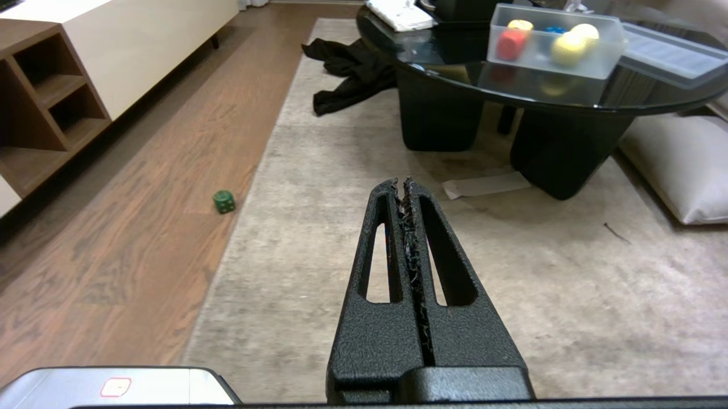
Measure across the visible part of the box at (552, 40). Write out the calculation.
Physical size ≈ 24.2 cm
Edges: (490, 32), (624, 50)
Size in pixels = sqrt((624 - 490)^2 + (50 - 32)^2) = 135 px
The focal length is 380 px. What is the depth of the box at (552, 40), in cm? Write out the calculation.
Depth = focal length * physical size / size in pixels = 380 * 24.2 / 135 = 68.1 cm
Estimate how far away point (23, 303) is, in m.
0.830
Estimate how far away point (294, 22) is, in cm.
221.3
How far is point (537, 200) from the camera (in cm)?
107.9
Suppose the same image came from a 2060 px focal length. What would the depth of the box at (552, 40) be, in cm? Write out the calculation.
Depth = focal length * physical size / size in pixels = 2060 * 24.2 / 135 = 369.3 cm
